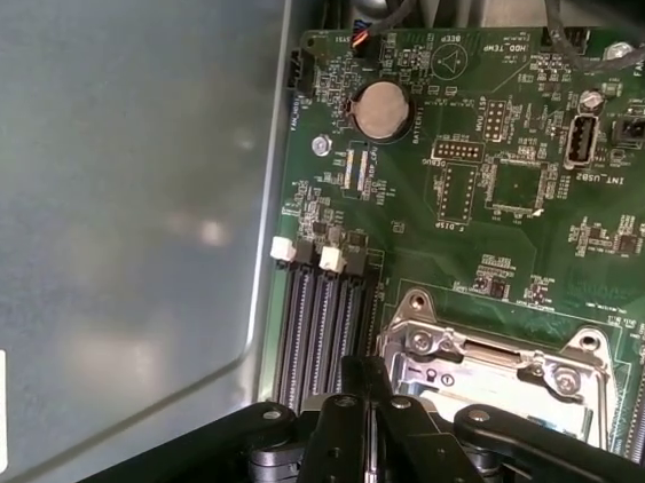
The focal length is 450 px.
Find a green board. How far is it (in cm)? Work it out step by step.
Pixel: (473, 199)
Endpoints: (452, 321), (541, 29)
Apparent size = sqrt((541 - 452)^2 + (321 - 29)^2) = 305 px
True size: about 9.9 cm
Distance from the camera = focal length * true size / apparent size = 450 * 9.9 / 305 = 14.6 cm
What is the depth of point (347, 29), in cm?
16.8
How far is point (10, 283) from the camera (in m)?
0.097
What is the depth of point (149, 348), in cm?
13.8
